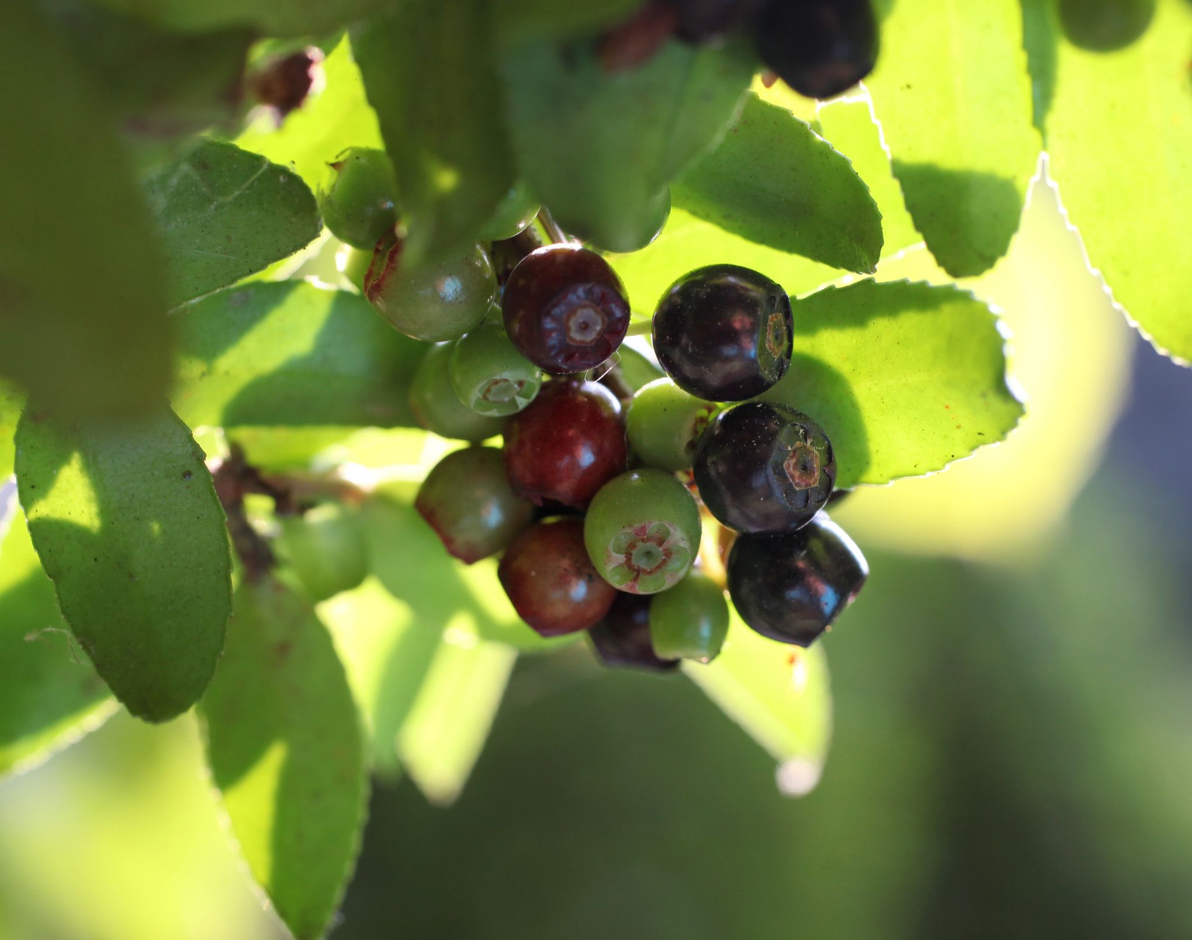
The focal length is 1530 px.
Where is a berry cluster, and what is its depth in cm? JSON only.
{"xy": [603, 448], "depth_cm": 8.5}
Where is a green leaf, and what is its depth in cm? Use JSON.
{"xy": [131, 551], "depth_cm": 8.0}
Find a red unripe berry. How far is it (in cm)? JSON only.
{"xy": [567, 443], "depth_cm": 8.4}
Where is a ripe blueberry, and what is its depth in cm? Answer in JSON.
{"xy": [795, 580], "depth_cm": 8.3}
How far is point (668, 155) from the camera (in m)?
0.064
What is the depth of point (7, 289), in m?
0.054
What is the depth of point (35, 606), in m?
0.098
